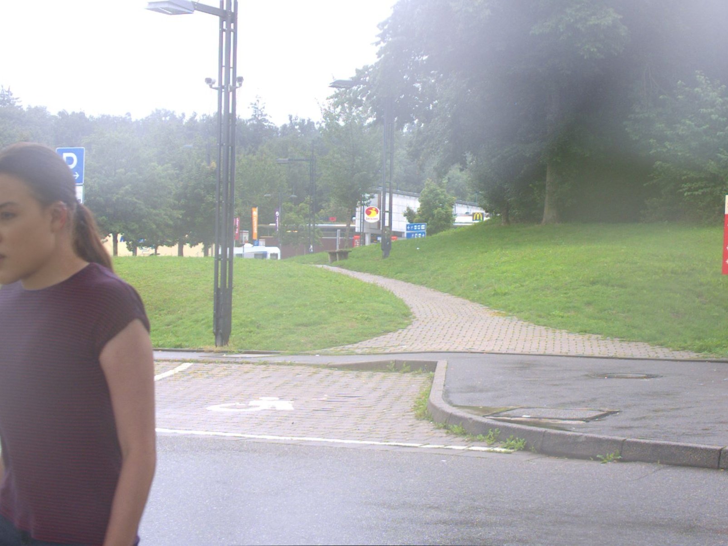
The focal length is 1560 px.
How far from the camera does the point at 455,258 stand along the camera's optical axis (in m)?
41.0

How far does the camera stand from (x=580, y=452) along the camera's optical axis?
11669 millimetres

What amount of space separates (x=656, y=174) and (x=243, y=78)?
2694 centimetres

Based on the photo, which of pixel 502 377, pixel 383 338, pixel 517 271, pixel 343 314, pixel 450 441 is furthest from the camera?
pixel 517 271

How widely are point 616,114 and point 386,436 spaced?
3491 cm

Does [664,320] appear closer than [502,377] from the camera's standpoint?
No

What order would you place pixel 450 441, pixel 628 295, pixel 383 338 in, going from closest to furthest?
pixel 450 441 < pixel 383 338 < pixel 628 295

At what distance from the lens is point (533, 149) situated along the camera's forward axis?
4535 centimetres

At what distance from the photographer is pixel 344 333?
23944 millimetres

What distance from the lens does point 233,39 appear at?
23169 millimetres

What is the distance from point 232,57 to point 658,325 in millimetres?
8328

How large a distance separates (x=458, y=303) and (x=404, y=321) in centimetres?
458

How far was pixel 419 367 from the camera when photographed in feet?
62.6

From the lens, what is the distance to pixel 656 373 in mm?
17571

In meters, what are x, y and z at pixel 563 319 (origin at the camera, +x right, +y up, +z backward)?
(3.24, -0.75, -25.37)

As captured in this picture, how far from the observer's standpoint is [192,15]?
22324mm

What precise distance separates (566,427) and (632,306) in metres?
15.0

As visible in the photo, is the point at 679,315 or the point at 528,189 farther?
the point at 528,189

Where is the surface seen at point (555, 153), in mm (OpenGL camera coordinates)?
(5455, 3379, -44476)

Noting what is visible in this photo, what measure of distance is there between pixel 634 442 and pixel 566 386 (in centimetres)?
476

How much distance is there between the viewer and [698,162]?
135 ft

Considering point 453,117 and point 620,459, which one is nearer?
point 620,459

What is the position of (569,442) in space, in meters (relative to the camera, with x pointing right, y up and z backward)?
(1.54, -1.26, -11.73)
